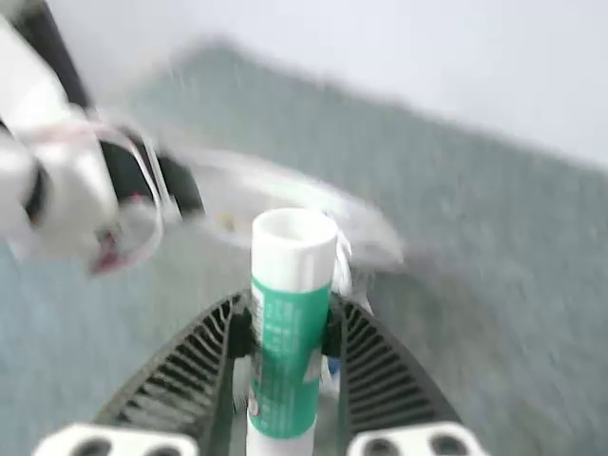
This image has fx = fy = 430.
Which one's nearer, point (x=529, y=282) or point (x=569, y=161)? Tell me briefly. I'd say point (x=529, y=282).
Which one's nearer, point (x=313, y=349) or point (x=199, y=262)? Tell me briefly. I'd say point (x=313, y=349).
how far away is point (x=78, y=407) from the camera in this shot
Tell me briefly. That's 36.1 cm.
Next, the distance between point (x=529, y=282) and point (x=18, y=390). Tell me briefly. I'd say 46.1 cm.
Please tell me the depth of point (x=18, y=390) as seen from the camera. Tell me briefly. I'd say 37.9 cm.
